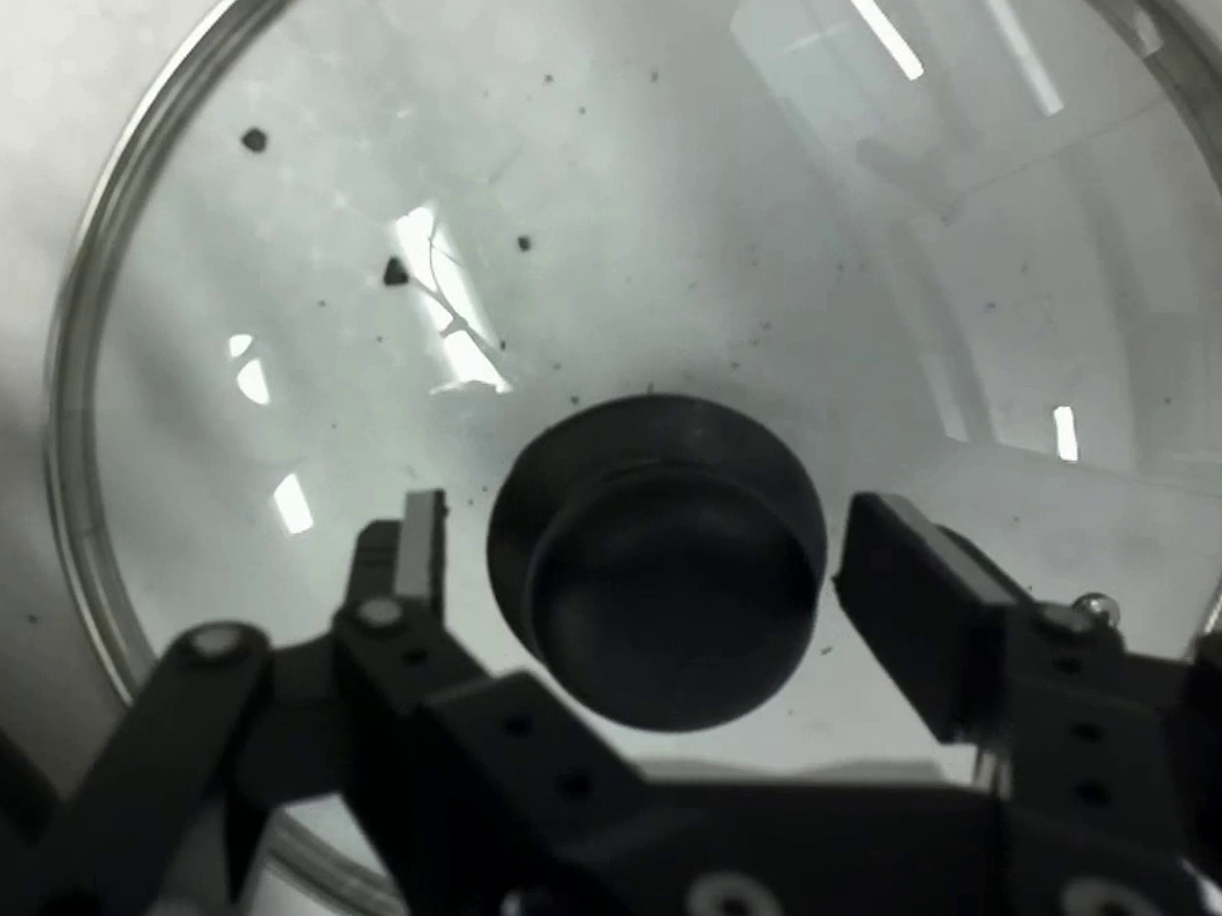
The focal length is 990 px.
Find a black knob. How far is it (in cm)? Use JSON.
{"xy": [655, 543], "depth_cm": 16.5}
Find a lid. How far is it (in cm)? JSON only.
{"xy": [858, 193], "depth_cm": 19.0}
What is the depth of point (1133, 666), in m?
0.119
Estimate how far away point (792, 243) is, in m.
0.194
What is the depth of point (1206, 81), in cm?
18.0
